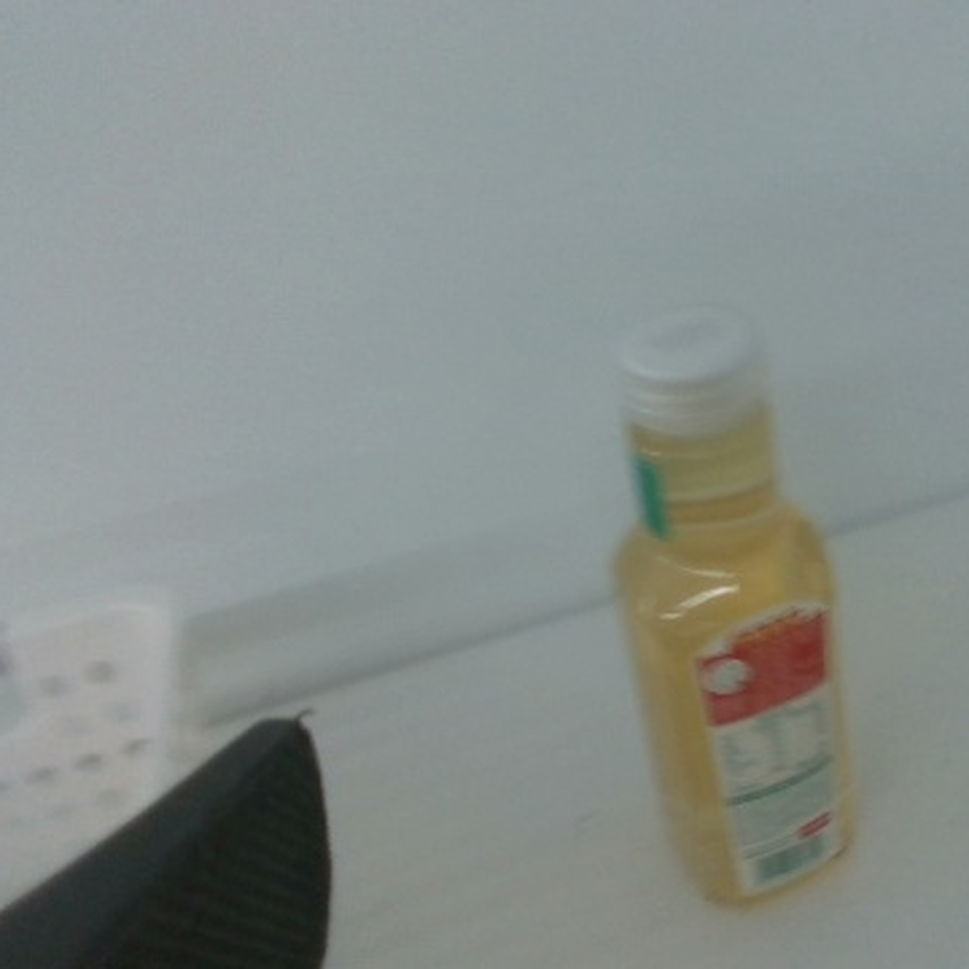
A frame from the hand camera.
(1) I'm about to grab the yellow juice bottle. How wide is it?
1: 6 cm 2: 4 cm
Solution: 1
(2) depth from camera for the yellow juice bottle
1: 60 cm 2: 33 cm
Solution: 2
